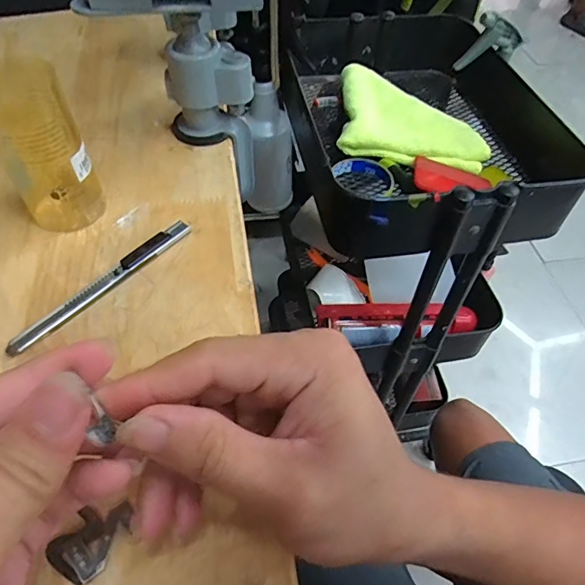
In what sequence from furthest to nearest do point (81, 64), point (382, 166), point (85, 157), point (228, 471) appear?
point (382, 166) → point (81, 64) → point (85, 157) → point (228, 471)

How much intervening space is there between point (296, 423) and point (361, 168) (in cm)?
50.0

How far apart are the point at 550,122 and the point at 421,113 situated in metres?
0.163

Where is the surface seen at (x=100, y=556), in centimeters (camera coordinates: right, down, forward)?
(-8.5, 11.7, 20.2)

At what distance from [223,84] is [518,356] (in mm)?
1152

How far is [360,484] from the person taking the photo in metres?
0.166

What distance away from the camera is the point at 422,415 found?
3.023 ft

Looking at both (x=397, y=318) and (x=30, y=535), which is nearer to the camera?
(x=30, y=535)

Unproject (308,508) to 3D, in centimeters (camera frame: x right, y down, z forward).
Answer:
(0.6, 7.3, 15.5)

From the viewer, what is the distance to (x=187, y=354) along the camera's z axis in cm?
17.0

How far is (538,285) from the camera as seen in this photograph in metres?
1.420

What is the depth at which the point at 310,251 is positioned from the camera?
34.49 inches

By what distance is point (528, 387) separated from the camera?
1176mm

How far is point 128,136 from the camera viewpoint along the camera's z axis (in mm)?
399

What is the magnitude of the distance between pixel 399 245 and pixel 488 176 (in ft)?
0.580

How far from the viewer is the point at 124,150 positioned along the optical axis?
0.388 m

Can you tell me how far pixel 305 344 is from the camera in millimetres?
171

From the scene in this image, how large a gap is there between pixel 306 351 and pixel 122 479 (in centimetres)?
7.7

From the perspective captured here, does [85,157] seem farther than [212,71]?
No

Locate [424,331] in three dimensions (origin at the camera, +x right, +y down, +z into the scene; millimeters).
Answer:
(211, 64, 740)

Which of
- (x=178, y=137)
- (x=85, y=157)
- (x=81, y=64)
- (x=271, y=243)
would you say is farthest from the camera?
(x=271, y=243)

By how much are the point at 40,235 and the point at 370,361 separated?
20.95 inches

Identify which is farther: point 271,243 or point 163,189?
point 271,243
